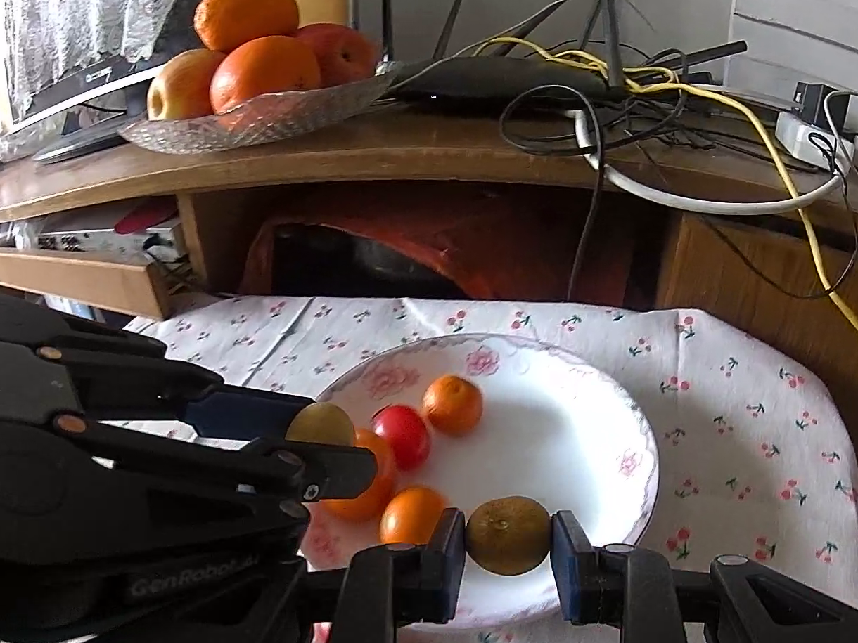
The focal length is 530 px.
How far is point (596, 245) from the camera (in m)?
0.484
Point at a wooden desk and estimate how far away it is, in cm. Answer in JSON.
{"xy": [430, 151], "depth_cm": 29.9}
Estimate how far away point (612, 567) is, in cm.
9.7
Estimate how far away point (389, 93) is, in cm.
39.8
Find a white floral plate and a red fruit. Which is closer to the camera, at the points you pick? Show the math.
White floral plate: at (571, 433), depth ≈ 27.8 cm
Red fruit: at (401, 435), depth ≈ 25.1 cm
Comparison: 25.1 < 27.8
Closer: red fruit
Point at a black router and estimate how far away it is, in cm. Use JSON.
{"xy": [501, 81], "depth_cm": 38.0}
